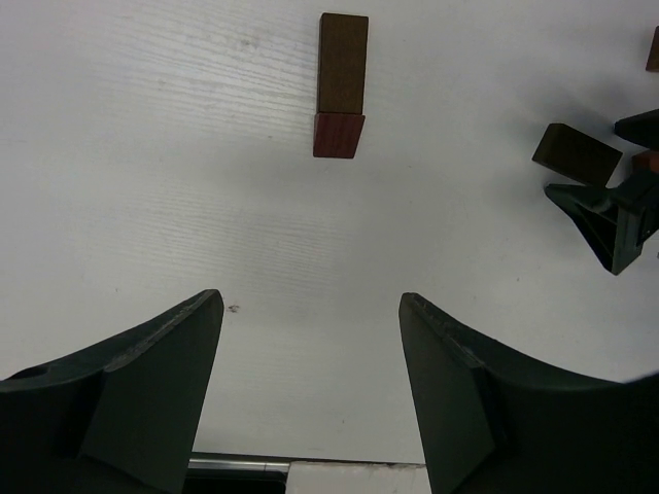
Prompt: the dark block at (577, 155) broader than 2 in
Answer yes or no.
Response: No

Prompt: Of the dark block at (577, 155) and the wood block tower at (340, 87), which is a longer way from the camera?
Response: The more distant is the dark block.

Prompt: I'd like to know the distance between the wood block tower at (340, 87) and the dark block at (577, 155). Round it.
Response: Roughly 7 in in a straight line.

